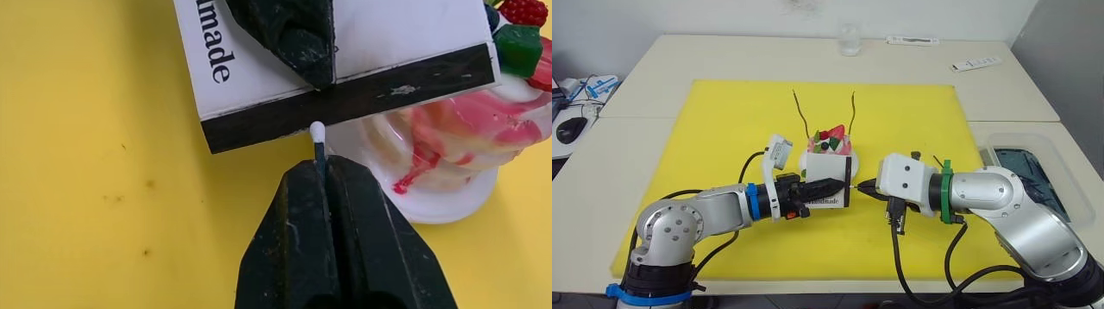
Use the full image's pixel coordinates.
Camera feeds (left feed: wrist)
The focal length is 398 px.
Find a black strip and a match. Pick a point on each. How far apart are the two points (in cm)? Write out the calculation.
Black strip: at (359, 99), depth ≈ 10.9 cm
Match: at (318, 141), depth ≈ 10.8 cm
Gap in the image plane ≈ 1.7 cm
Depth gap = 10.9 − 10.8 = 0.1 cm
Straight-line distance = √(gap in the image plane² + depth gap²) = √(1.7² + 0.1²) = 1.7 cm
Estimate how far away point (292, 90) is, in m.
0.113
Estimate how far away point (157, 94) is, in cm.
18.5
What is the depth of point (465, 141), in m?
0.162
